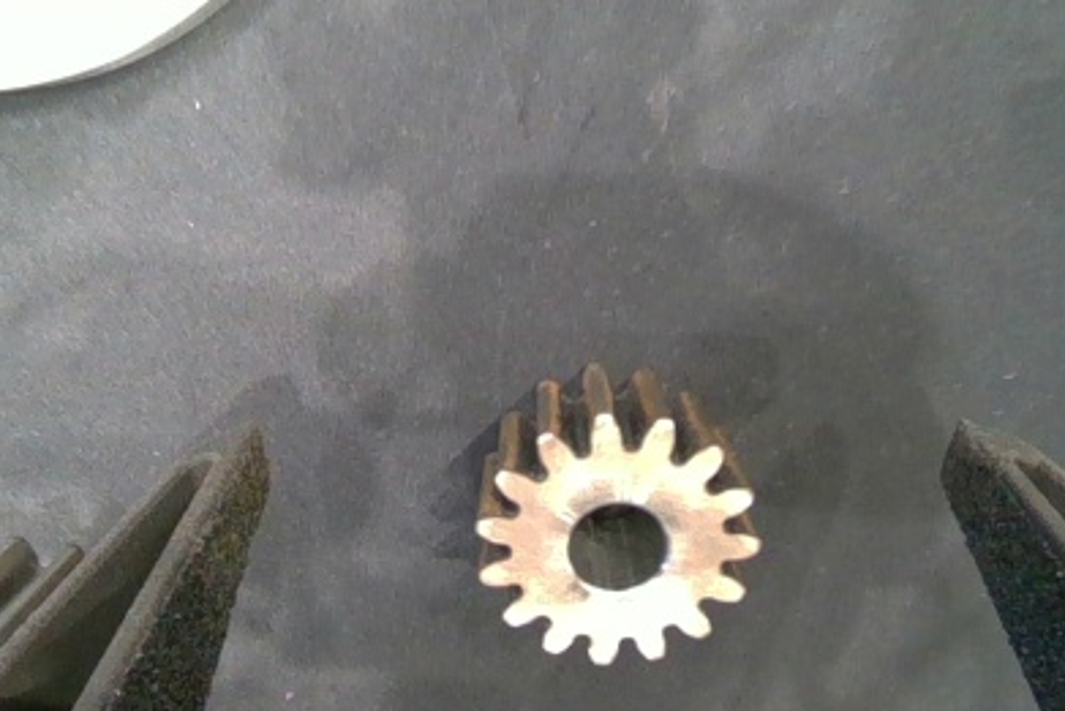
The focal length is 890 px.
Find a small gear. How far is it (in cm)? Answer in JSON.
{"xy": [641, 475], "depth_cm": 12.7}
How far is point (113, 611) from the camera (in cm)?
9.2
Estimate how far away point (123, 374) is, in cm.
14.8
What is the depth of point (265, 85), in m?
0.129
